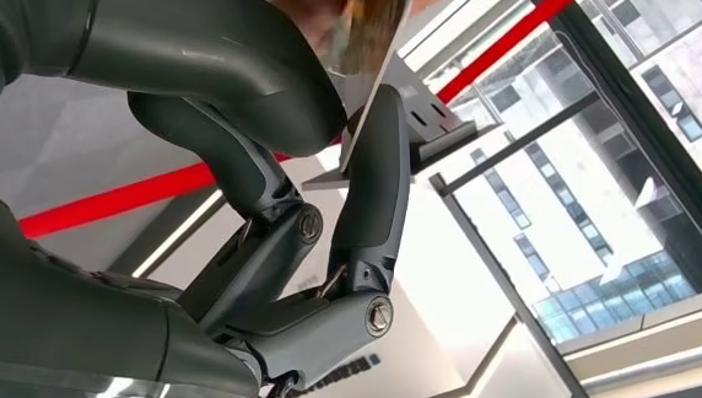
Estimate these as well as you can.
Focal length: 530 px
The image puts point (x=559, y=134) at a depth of 438 centimetres.
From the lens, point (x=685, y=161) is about 365 centimetres away.
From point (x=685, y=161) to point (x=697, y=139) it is 35 centimetres.
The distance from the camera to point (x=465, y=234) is 482 centimetres.
